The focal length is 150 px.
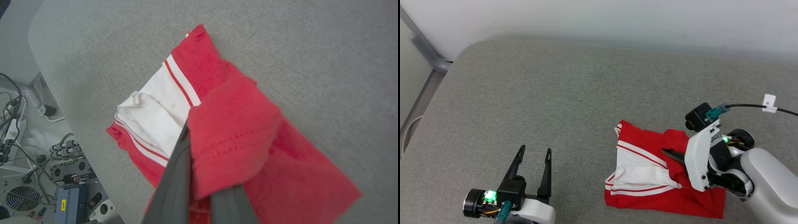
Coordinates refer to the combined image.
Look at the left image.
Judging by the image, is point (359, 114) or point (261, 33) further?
point (261, 33)

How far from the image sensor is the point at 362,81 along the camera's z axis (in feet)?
0.49

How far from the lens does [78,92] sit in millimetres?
256

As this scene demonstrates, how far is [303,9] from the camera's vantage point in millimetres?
185

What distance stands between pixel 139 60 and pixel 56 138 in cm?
89.9

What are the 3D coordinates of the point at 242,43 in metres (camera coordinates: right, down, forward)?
(0.055, -0.083, 0.189)

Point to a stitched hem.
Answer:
(229, 134)

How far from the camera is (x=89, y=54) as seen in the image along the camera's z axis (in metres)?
0.26

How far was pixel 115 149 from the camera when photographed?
211 mm

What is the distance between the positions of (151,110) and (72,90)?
0.19 metres

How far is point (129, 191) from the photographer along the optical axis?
19.4cm

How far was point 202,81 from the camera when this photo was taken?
0.17m

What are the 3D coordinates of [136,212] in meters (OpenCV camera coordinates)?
(-0.077, 0.130, 0.187)

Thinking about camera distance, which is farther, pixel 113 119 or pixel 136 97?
pixel 113 119

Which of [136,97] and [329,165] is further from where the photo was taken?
[136,97]

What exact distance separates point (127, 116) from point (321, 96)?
0.22 metres

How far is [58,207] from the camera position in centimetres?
44.3

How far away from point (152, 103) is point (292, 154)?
15.5cm
